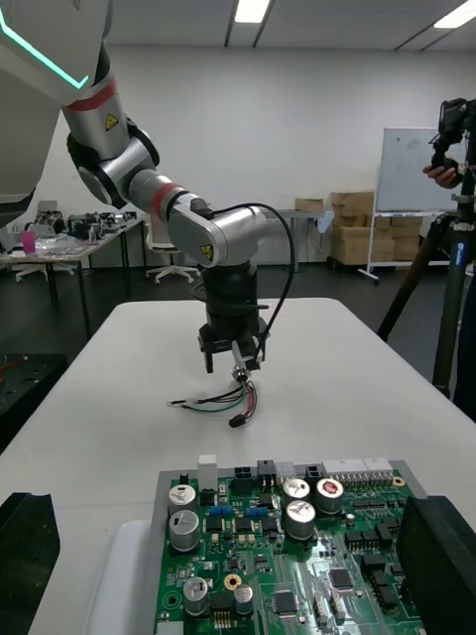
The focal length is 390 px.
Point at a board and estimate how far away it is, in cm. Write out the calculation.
Pixel: (401, 180)
Opposite edges: (417, 210), (419, 129)
Apparent span = sqrt((419 - 417)^2 + (210 - 129)^2) = 81 px
True span: about 91.7 cm
Distance = focal length * true span / apparent span = 390 * 91.7 / 81 = 441.5 cm
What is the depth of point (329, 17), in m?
4.190
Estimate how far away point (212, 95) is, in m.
4.860
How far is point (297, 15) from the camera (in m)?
4.132
